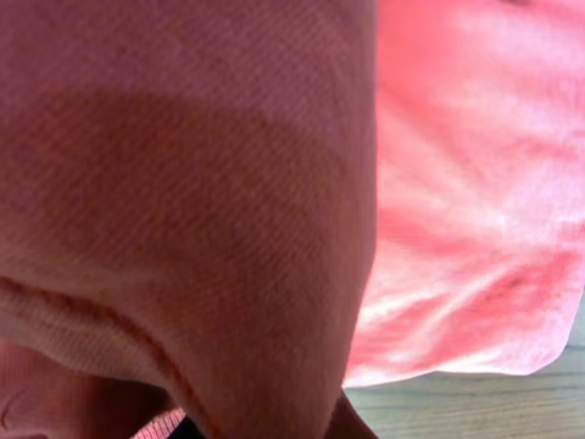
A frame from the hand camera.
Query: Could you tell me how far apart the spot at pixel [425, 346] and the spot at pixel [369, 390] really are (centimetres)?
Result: 4.7 cm
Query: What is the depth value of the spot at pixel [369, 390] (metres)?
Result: 0.238 m
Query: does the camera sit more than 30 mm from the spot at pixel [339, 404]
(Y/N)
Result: Y
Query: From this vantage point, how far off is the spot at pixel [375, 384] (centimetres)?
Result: 23.7 cm
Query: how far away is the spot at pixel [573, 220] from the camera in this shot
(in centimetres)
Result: 21.3 cm
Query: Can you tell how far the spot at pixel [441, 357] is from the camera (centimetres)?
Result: 21.9 cm
